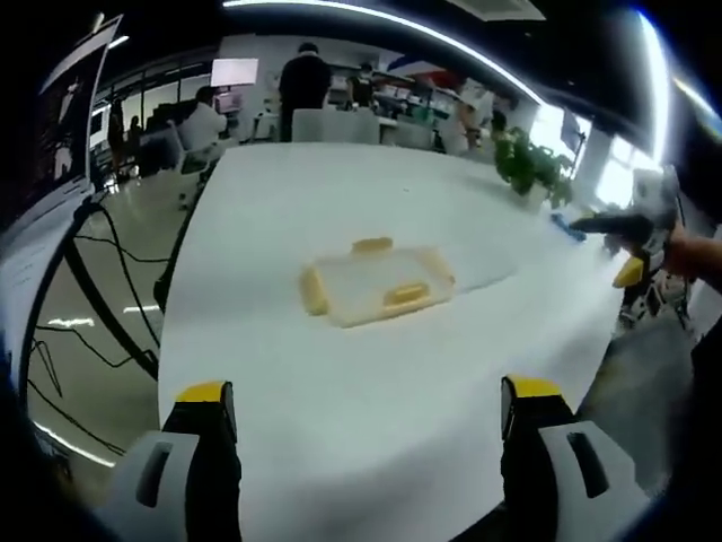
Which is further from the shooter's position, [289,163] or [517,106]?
[517,106]

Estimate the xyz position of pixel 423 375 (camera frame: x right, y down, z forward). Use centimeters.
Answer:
(5.6, 10.5, 22.1)

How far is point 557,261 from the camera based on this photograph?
0.483 meters

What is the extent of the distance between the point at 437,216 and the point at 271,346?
43.7cm

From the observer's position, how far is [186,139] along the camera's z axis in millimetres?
1367

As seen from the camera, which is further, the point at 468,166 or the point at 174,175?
the point at 174,175

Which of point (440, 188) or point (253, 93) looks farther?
point (253, 93)

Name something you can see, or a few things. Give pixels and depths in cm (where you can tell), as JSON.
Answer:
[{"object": "clear box", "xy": [376, 282]}, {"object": "white table", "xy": [339, 226], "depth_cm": 41.0}, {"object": "plant", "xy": [528, 164], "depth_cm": 67.2}]

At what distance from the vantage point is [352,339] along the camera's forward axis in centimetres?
24.3

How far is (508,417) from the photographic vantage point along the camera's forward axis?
0.072 metres

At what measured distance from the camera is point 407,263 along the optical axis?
354 millimetres

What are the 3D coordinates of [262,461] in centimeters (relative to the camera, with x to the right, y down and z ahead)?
(-8.5, 15.2, 13.2)

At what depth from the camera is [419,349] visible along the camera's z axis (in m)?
0.245

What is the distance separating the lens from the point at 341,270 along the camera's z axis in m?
0.317

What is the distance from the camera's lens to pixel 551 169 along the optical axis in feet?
2.152

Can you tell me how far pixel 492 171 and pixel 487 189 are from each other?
0.592 meters

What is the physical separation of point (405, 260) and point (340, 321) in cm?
15.3

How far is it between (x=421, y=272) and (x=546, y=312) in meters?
0.239
